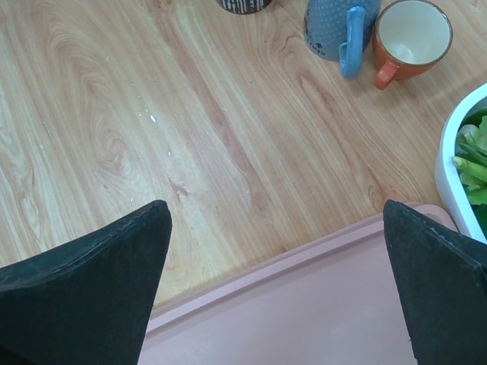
Suppose a half-photo thumbnail must include the orange mug. Which half, right or left, should it show? -> right
If you covered the half of the photo that doesn't show the orange mug, which half would stay visible, left or right? -> right
